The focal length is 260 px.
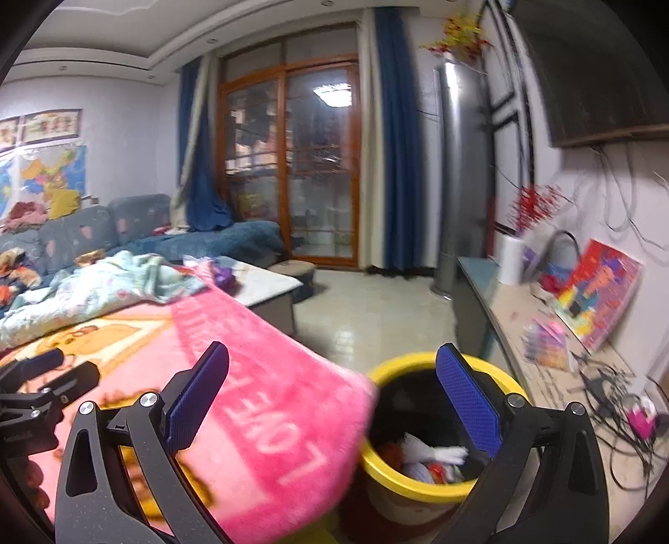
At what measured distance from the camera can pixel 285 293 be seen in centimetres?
103.3

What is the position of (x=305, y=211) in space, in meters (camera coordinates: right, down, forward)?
(-0.280, -0.668, 2.644)

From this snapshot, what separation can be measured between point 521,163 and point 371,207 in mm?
1268

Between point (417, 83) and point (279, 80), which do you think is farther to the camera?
point (279, 80)

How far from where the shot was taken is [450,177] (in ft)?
5.23

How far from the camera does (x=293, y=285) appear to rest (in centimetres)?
102.3

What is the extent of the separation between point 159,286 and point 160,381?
0.34 metres

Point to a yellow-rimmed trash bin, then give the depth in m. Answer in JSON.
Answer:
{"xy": [418, 487], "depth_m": 0.187}

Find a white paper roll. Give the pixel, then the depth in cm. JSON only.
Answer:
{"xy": [511, 258], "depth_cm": 85.3}

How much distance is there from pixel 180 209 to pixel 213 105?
1320mm

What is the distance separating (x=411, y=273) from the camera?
2.31 metres

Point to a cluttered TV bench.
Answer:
[555, 390]

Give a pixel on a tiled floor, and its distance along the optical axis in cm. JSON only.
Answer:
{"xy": [376, 318], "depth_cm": 160.0}

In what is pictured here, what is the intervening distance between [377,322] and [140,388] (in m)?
1.40

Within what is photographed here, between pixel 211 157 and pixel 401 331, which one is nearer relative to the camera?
pixel 401 331

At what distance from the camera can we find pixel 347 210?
249.5 centimetres

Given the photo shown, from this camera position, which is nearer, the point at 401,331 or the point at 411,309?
the point at 401,331

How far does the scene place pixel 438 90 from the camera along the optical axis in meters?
1.44

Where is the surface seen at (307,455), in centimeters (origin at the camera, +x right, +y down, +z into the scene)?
(-2.5, 17.6, 20.5)

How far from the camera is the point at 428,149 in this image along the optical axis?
188.0 cm

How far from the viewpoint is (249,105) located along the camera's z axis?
2370 mm
